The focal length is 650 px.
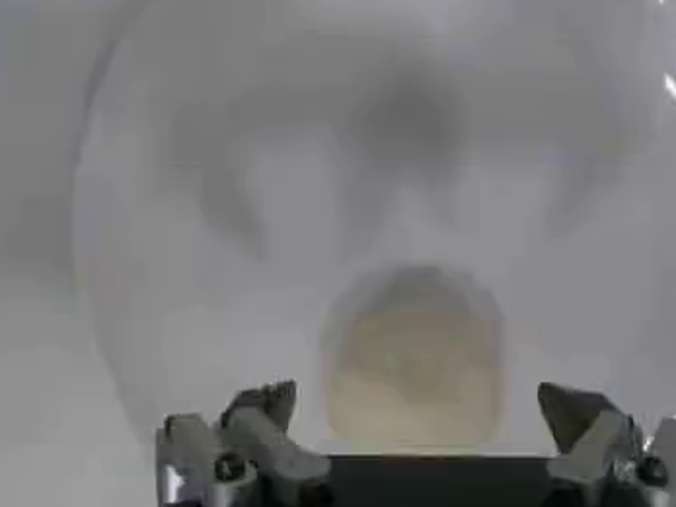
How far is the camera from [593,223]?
0.323m

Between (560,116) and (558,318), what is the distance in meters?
0.103

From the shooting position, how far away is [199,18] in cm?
28.8

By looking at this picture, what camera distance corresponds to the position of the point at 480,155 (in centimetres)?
31.6

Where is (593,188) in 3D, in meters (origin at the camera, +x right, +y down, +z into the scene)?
(0.132, -0.034, 0.323)

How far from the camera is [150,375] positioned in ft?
0.974

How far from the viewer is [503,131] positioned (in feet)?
1.040

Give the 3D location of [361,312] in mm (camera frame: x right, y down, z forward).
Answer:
(12, 28, 311)

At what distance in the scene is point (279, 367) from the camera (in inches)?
12.09

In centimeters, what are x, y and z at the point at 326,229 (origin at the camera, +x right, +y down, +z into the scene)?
(-0.5, -1.2, 30.8)

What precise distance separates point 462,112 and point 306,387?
0.502 feet

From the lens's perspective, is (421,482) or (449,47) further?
(449,47)

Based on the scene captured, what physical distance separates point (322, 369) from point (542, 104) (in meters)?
0.171

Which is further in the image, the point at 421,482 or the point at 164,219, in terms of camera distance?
the point at 164,219

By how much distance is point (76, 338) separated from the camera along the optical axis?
11.86 inches

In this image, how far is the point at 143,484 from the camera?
306 millimetres

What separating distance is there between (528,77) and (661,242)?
112 mm

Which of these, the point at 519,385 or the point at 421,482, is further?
the point at 519,385

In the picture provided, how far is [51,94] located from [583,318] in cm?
27.6

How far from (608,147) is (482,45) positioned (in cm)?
8.4

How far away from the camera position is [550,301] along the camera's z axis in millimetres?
322
